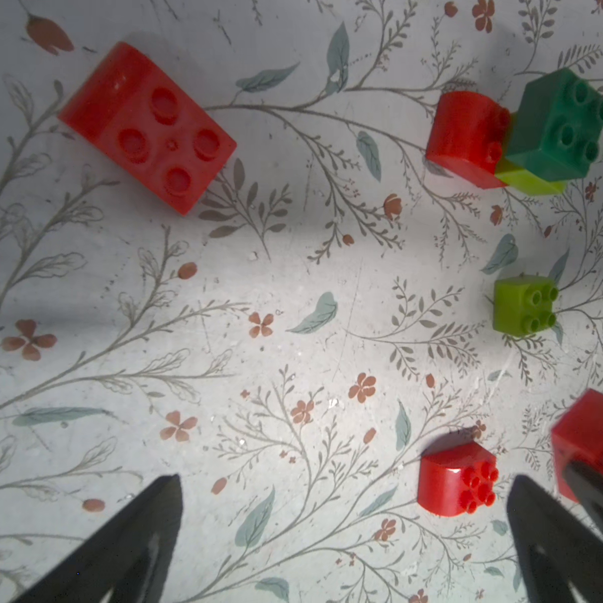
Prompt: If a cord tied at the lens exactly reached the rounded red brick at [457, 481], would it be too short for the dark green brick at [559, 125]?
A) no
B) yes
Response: A) no

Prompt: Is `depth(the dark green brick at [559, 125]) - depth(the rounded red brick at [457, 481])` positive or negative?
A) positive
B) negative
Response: B) negative

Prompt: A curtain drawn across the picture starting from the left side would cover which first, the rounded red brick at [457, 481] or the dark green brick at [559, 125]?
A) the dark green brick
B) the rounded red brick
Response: B) the rounded red brick

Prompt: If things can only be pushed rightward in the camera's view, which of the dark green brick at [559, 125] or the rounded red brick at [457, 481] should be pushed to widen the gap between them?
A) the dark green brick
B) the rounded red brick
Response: A) the dark green brick

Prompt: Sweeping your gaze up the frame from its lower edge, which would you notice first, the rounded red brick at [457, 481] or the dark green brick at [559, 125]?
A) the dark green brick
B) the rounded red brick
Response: B) the rounded red brick

